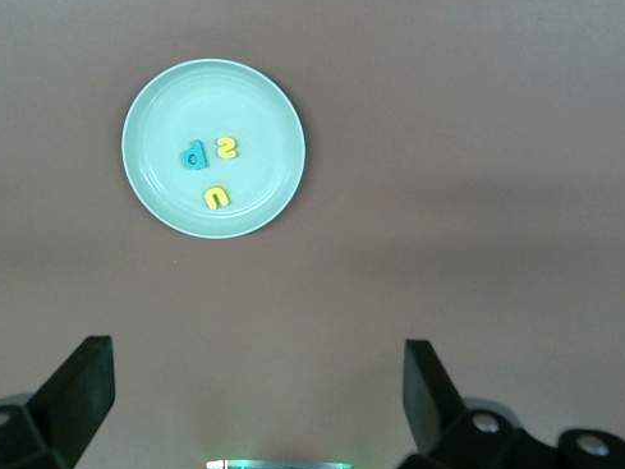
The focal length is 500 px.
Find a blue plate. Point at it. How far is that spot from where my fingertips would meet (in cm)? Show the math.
Where the fingertips would meet: pixel (263, 350), depth ≈ 16.4 cm
Blue plate: pixel (203, 101), depth ≈ 54.2 cm
Forward = object depth − fingertip depth = 54.2 − 16.4 = 37.8 cm
Right of the fingertips ≈ -9.0 cm
Down from the fingertips ≈ -13.5 cm
Distance = √(forward² + right² + down²) = √(37.8² + (-9.0)² + (-13.5)²) = 41.1 cm
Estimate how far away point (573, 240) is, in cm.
58.7
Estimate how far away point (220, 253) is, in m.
0.590
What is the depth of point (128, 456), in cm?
65.5
